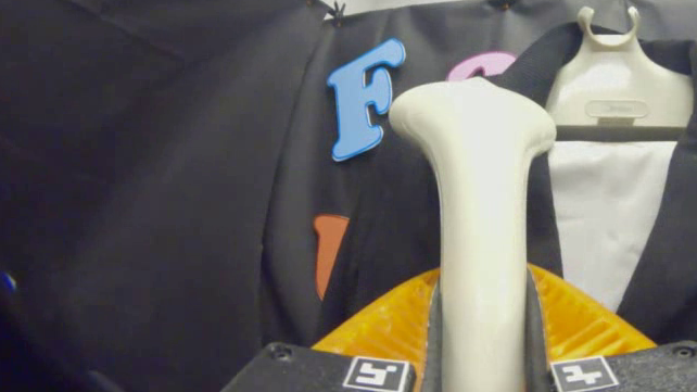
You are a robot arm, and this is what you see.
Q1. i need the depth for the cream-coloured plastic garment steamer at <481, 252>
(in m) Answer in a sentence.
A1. The cream-coloured plastic garment steamer at <481, 252> appears at a camera distance of 0.113 meters.

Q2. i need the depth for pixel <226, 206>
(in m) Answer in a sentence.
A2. Pixel <226, 206> appears at a camera distance of 0.818 meters.

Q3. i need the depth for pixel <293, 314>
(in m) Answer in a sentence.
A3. Pixel <293, 314> appears at a camera distance of 0.857 meters.

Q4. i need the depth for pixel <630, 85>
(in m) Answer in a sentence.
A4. Pixel <630, 85> appears at a camera distance of 0.159 meters.

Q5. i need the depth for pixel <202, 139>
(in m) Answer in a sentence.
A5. Pixel <202, 139> appears at a camera distance of 0.757 meters.

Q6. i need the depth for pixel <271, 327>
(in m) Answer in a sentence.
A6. Pixel <271, 327> appears at a camera distance of 0.885 meters.

